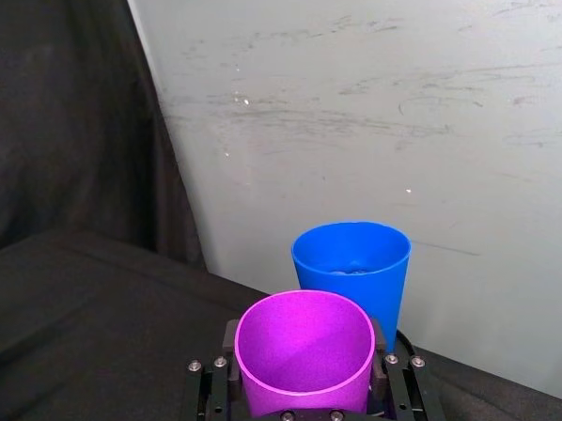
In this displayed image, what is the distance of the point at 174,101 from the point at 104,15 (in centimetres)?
21.4

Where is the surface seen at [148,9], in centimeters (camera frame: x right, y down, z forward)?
(-28.0, -42.6, 77.9)

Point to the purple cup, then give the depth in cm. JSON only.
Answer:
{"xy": [304, 349], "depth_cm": 16.1}

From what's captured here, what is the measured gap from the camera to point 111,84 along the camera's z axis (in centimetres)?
77.4

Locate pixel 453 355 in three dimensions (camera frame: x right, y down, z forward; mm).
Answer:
(311, 263, 665)

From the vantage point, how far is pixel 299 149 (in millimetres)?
687

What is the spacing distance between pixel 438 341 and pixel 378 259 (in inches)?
21.30

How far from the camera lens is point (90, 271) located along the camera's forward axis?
0.570 metres

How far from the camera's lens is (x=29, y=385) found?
1.214ft

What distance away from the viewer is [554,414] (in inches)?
11.02

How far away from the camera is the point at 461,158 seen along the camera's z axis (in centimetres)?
51.4

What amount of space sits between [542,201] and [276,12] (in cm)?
47.6

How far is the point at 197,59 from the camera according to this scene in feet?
2.468

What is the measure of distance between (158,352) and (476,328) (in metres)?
0.507

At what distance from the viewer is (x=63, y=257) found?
62.2cm

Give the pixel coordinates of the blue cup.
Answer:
(351, 271)

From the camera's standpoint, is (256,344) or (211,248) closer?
(256,344)

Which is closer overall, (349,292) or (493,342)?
(349,292)

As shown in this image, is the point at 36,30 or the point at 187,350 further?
the point at 36,30
